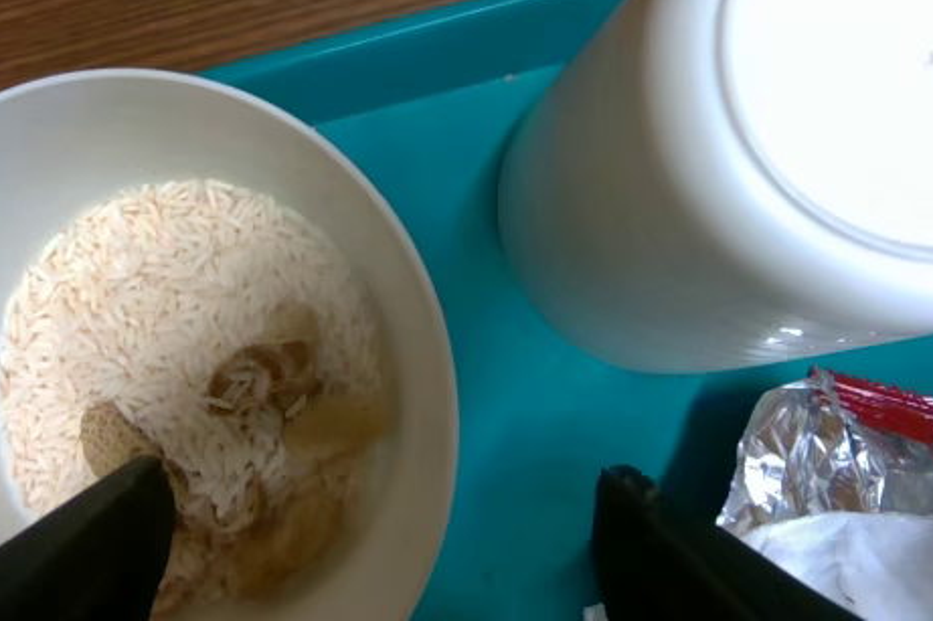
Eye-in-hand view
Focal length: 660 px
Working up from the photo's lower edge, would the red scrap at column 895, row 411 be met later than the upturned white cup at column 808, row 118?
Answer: no
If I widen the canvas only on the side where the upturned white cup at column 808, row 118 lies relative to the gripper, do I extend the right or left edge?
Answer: right
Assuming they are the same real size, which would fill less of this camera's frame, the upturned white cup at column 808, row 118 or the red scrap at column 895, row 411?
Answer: the red scrap
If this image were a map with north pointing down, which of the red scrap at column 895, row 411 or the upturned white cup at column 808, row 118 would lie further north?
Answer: the red scrap
